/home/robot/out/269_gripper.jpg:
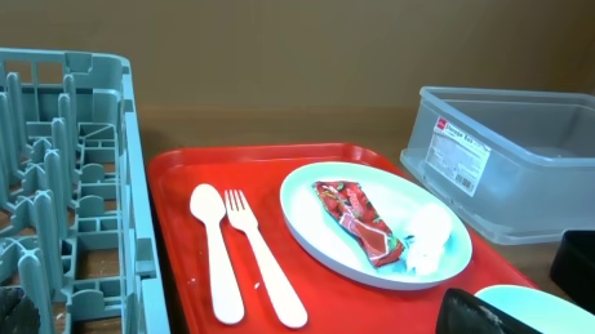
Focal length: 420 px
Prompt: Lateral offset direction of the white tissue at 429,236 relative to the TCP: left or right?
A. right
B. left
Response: A

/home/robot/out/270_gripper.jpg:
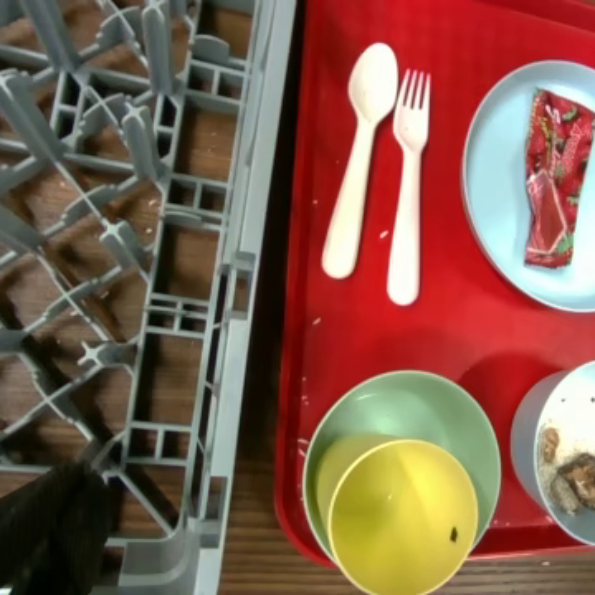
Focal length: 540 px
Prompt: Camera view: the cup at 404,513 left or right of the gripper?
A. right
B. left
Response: A

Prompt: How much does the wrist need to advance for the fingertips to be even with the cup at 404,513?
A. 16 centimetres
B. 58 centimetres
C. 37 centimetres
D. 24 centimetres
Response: A

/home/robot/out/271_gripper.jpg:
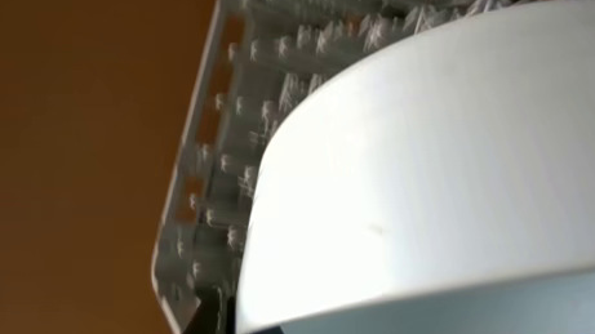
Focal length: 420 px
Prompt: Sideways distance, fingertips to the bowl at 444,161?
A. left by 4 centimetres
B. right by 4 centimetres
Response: B

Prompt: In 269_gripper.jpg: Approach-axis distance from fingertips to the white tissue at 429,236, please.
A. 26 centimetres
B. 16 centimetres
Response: A

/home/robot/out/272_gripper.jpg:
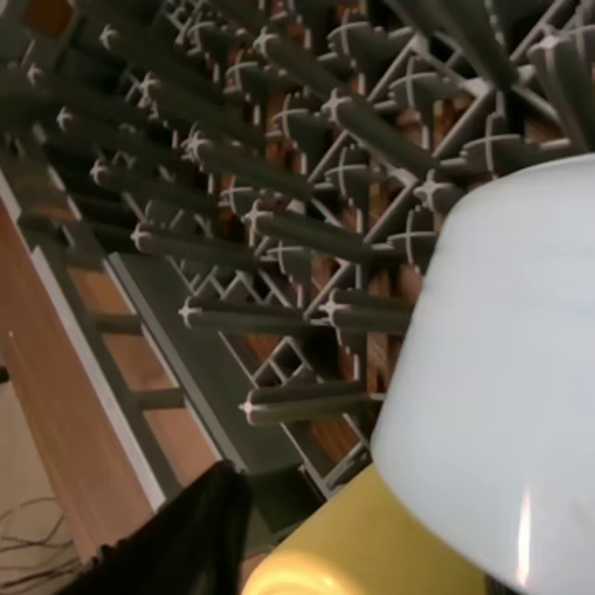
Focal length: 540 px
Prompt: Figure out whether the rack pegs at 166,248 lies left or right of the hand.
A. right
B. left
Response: B

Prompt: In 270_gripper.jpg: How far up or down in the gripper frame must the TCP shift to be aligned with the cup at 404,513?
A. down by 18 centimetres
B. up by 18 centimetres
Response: A

